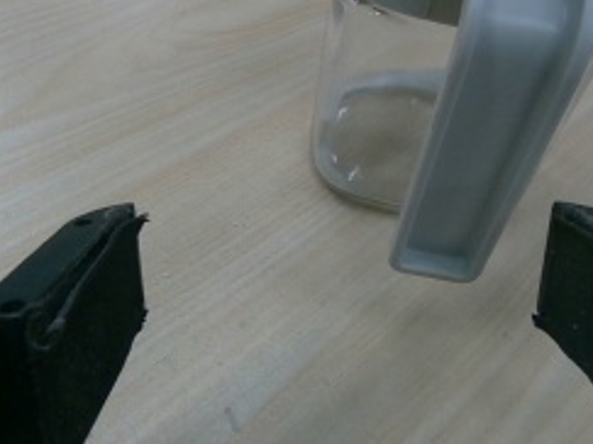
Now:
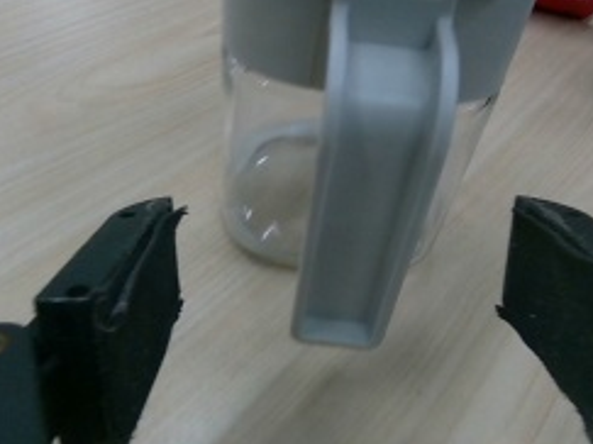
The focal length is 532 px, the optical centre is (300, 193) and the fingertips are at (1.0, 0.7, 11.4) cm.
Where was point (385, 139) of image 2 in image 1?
[516, 63]
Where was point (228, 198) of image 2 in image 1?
[319, 139]
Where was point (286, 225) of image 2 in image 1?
[371, 170]
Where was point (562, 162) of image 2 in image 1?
out of view
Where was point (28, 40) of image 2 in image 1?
out of view
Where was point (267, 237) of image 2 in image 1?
[352, 180]
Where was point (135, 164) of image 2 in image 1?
[225, 105]
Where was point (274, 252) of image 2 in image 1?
[362, 192]
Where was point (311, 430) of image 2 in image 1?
[396, 362]
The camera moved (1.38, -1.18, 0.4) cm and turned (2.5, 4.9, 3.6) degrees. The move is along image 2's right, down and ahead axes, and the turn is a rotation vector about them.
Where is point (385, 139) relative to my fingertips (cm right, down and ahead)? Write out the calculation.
Match in image 1: (516, 63)
Lens distortion: small
Corrected for the turn = (516, 63) rotated by (-2.5, -4.9, -3.6) degrees = (455, 79)
Shift in x = 455 - 385 = 70 px
Pixels from centre = 455 - 300 = 155 px
Depth = (focal length * move right - pixels from centre * move ahead) / shift = (532 * 1.38 - 155 * 0.4) / 70 = (734.16 - 62) / 70 = 672.16 / 70 = 9.6 cm
Right of the camera = (x - centre x) * depth / focal length = (385 - 300) * 9.6 / 532 = 1.5 cm
Down from the camera = (y - centre y) * depth / focal length = (139 - 193) * 9.6 / 532 = -1.0 cm
Offset = (right, down, depth) - fingertips = (1.5, -1.0, 9.6) - (1.0, 0.7, 11.4) = (0.5, -1.7, -1.8) cm
Would closing now pinch that exact spot? no
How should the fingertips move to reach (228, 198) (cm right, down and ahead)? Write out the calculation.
Match in image 1: (319, 139)
Lens distortion: small
Corrected for the turn = (319, 139) rotated by (-2.5, -4.9, -3.6) degrees = (271, 163)
Shift in x = 271 - 228 = 43 px
Pixels from centre = 271 - 300 = -29 px
Depth = (focal length * move right - pixels from centre * move ahead) / shift = (532 * 1.38 - (-29) * 0.4) / 43 = (734.16 - (-11.6)) / 43 = 745.76 / 43 = 17.3 cm
Right of the camera = (x - centre x) * depth / focal length = (228 - 300) * 17.3 / 532 = -2.3 cm
Down from the camera = (y - centre y) * depth / focal length = (198 - 193) * 17.3 / 532 = 0.2 cm
Offset = (right, down, depth) - fingertips = (-2.3, 0.2, 17.3) - (1.0, 0.7, 11.4) = (-3.3, -0.5, 5.9) cm
Would closing now pinch that exact spot? no
